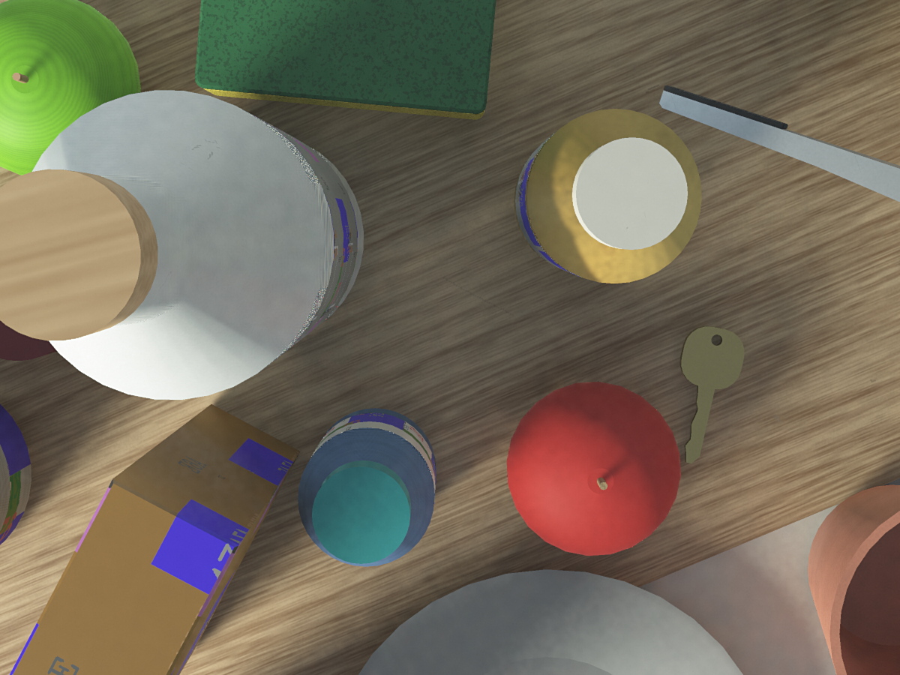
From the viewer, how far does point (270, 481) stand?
0.510m

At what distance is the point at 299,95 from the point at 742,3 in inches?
6.40

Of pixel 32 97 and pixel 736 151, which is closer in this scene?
pixel 32 97

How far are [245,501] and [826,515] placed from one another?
23.3 centimetres

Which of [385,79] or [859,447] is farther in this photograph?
[859,447]

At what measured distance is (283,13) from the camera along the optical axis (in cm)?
54.1

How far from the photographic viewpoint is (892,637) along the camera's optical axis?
58.9cm

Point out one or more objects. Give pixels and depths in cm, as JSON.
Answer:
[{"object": "box", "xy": [160, 552], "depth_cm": 41.5}]

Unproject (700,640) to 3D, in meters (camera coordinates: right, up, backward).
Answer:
(0.089, -0.108, -0.575)

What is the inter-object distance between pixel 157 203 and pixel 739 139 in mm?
311

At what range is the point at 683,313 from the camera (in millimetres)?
585

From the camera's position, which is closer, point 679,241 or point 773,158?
point 679,241

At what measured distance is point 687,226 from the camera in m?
0.472

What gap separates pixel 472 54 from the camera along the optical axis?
54.2cm

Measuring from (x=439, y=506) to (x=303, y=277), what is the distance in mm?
216

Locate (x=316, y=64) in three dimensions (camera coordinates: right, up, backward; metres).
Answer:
(-0.045, 0.091, -0.542)

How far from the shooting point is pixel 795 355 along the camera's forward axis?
0.586m

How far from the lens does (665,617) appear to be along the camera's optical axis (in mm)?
575
